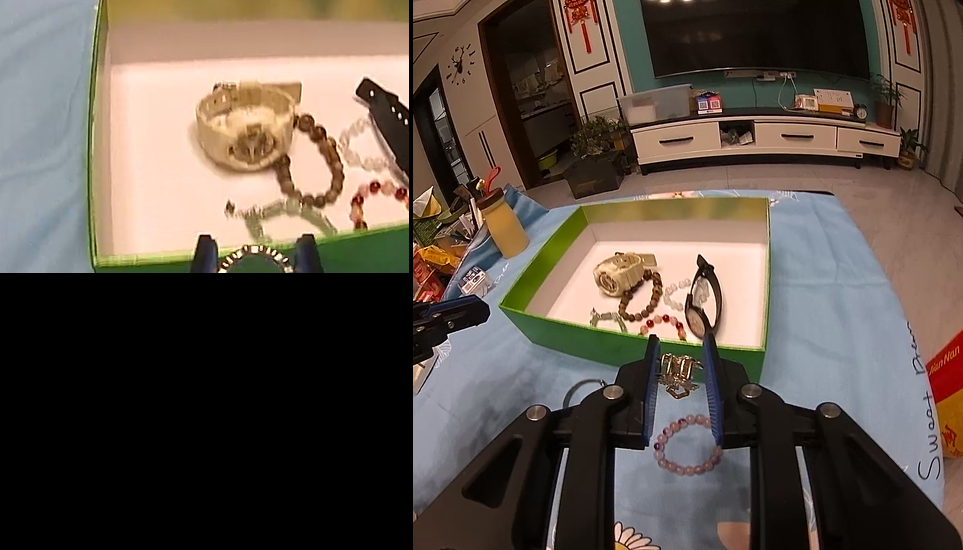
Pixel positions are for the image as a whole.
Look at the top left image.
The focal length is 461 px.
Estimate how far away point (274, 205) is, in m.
0.28
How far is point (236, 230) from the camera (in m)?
0.26
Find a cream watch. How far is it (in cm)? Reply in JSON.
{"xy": [247, 128], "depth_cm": 26.9}
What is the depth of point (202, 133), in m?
0.28
